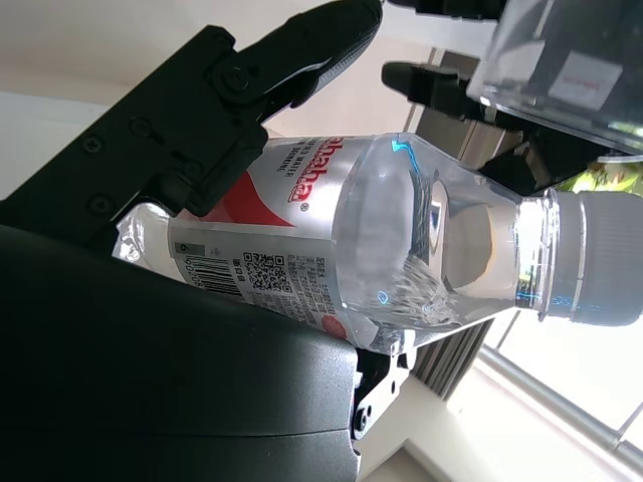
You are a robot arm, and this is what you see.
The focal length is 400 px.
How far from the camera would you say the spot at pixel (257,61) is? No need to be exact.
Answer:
8 cm.
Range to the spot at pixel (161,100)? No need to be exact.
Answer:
8 cm.
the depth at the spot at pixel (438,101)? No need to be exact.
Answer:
30 cm.
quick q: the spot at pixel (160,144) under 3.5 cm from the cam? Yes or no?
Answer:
No.
